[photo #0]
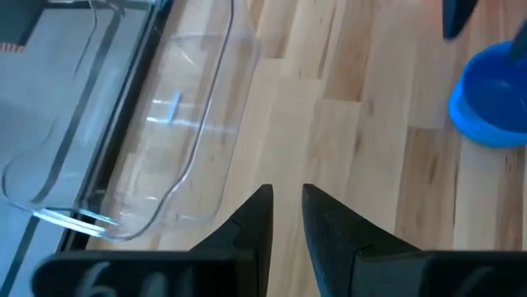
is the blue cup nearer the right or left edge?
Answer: right
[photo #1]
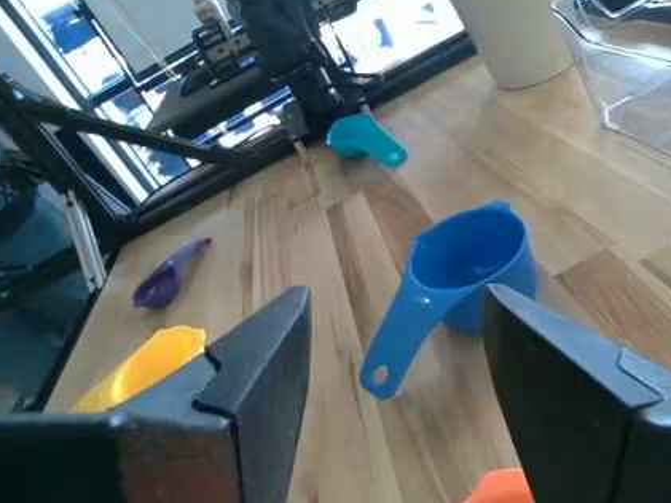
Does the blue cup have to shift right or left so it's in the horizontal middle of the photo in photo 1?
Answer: left
